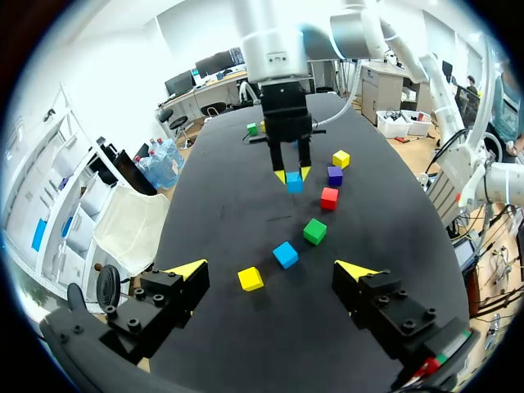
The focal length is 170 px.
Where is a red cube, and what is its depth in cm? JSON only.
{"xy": [330, 194], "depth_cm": 31.9}
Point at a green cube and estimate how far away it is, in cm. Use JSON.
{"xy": [315, 229], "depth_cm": 28.3}
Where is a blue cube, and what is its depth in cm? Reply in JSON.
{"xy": [284, 253], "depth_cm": 26.9}
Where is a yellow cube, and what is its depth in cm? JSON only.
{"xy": [250, 277], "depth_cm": 25.3}
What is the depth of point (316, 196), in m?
0.360
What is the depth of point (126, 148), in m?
1.632
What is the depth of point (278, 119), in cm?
22.6
